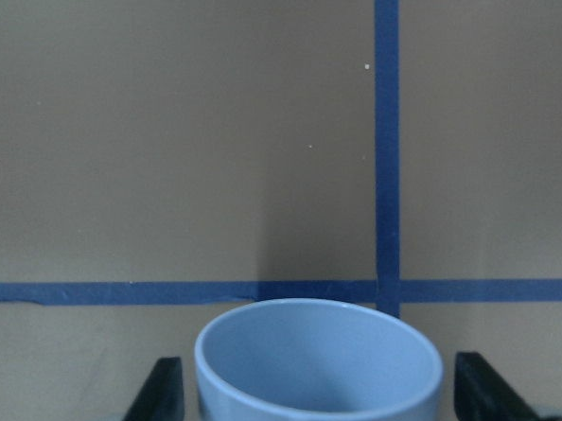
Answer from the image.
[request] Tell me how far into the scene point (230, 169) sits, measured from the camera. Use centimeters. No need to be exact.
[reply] 18 cm or so.
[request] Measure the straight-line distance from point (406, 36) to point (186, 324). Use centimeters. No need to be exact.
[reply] Around 15 cm, point to point.
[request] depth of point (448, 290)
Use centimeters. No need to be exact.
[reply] Looks like 19 cm.
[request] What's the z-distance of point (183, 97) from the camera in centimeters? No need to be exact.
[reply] 18 cm.
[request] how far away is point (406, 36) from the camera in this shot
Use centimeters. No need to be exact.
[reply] Close to 18 cm.
